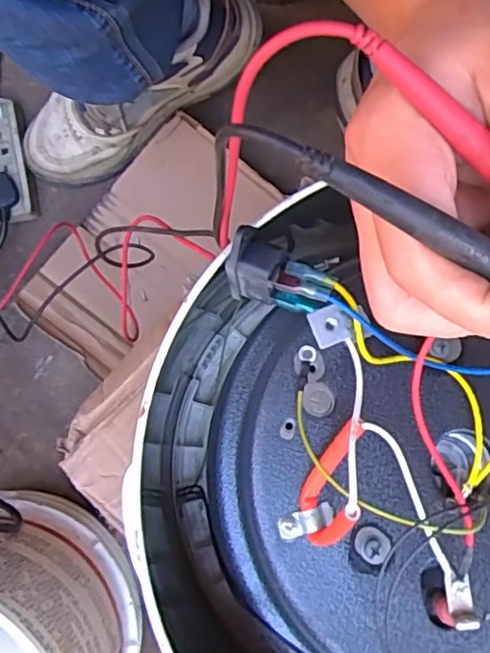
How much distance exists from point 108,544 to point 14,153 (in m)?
0.409

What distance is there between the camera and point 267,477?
261 millimetres

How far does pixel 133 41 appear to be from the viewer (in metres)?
0.418

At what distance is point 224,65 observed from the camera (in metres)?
0.565

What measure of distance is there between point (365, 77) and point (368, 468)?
1.361 ft

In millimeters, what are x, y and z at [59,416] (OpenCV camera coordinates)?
(-190, 91, 628)

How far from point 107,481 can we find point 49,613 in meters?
0.091

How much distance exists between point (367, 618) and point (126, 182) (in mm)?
480

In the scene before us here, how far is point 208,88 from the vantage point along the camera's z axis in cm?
59.7

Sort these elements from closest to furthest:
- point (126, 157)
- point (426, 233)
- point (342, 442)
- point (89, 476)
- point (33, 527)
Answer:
1. point (426, 233)
2. point (342, 442)
3. point (89, 476)
4. point (33, 527)
5. point (126, 157)

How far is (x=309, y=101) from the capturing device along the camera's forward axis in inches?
25.21

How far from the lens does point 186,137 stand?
0.615 metres

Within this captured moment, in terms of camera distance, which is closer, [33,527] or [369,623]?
[369,623]

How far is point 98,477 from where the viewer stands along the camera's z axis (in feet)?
1.489

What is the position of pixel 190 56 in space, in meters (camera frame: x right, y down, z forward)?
(-0.047, -0.234, 0.499)

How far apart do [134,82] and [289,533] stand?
348mm

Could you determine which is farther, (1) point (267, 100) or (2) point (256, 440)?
(1) point (267, 100)

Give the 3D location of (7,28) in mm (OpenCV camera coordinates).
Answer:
(-142, -178, 346)

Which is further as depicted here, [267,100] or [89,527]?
[267,100]

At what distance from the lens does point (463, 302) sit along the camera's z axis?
6.23 inches

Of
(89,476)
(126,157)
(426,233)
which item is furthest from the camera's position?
(126,157)

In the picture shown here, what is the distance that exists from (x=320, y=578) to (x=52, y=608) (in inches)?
10.42

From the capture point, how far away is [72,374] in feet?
2.088
